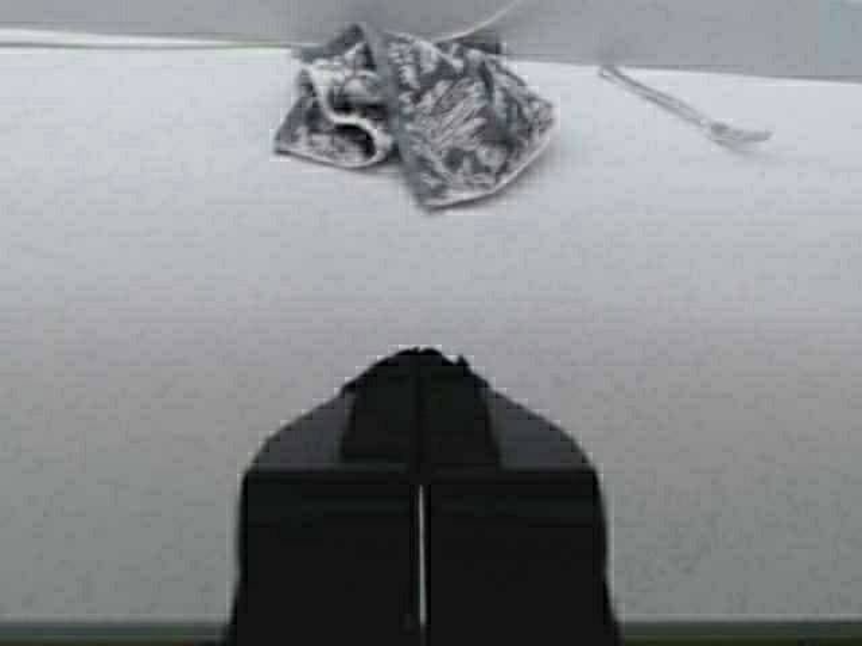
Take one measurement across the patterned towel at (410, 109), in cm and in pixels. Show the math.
True size: about 22.0 cm
Edges: (297, 80), (544, 144)
Size in the image = sqrt((544 - 297)^2 + (144 - 80)^2) = 255 px
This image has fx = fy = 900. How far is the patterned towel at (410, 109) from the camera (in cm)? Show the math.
Distance = focal length * true size / size in the image = 900 * 22.0 / 255 = 77.6 cm
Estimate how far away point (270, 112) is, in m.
0.777
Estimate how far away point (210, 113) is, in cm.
76.7
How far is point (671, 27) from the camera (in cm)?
85.0
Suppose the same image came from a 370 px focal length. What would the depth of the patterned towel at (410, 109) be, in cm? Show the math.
Distance = focal length * true size / size in the image = 370 * 22.0 / 255 = 31.9 cm
